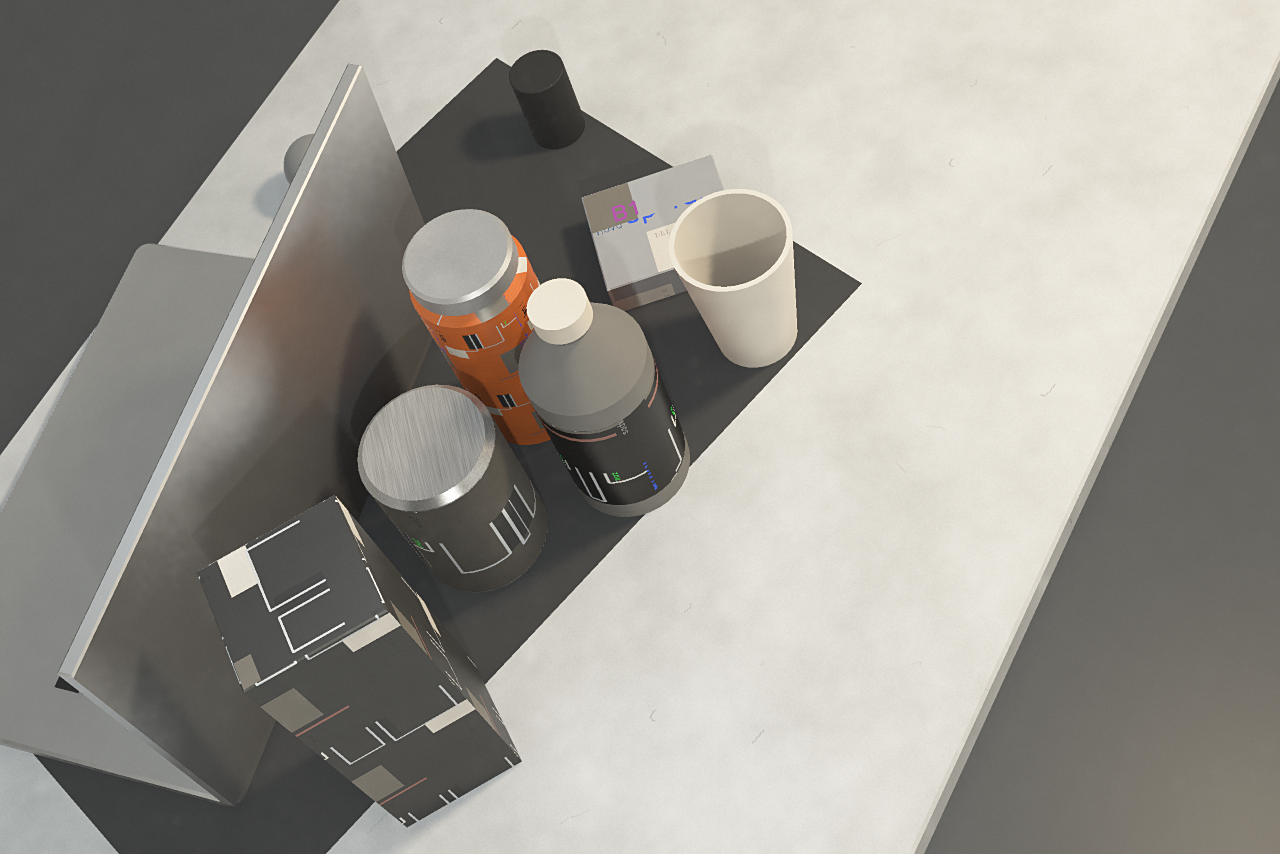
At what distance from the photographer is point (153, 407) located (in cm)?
100.7

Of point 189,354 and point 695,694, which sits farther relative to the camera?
point 189,354

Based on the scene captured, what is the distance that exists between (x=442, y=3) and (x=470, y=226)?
0.366 meters

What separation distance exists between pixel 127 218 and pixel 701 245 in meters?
1.274

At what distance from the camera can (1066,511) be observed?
85.4cm

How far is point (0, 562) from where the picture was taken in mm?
974

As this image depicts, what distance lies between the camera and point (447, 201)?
1.053 metres

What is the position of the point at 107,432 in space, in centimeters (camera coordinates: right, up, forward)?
(-33.0, -0.3, 100.5)

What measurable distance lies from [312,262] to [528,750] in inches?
10.90

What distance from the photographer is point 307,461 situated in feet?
2.827

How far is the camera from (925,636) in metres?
0.837

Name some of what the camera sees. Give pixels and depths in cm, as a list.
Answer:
- bottle (602,401): 80.9 cm
- cylinder (547,99): 101.3 cm

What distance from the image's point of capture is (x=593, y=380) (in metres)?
0.804

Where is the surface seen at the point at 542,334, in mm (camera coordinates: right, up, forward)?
(-47, 45, 787)

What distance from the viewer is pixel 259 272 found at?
2.529 ft

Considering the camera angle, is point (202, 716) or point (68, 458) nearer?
point (202, 716)

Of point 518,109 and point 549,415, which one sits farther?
point 518,109

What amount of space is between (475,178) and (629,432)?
0.293 metres
